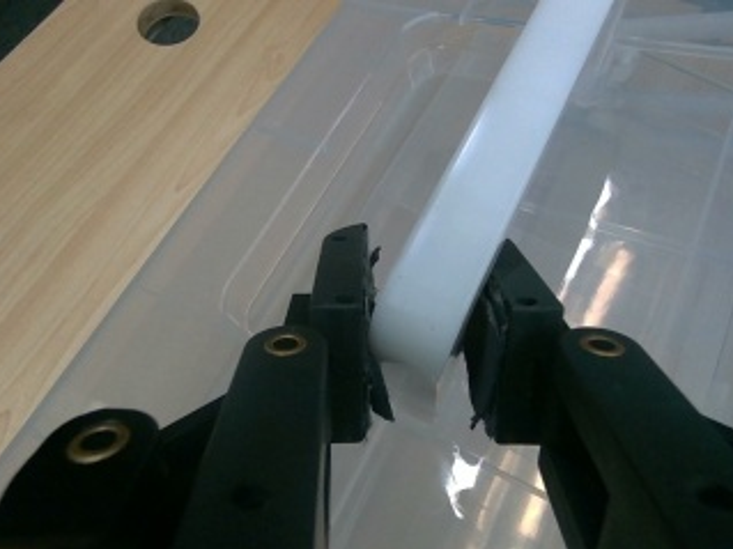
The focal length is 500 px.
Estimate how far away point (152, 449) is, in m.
0.06
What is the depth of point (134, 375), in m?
0.31
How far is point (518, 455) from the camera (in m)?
0.30
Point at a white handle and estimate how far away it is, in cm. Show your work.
Pixel: (511, 148)
Edges: (453, 158), (522, 190)
Size in pixels = √((522 − 453)² + (190 − 158)²) = 76 px
True size ≈ 1.5 cm
Depth = focal length × true size / size in pixels = 500 × 1.5 / 76 = 9.9 cm
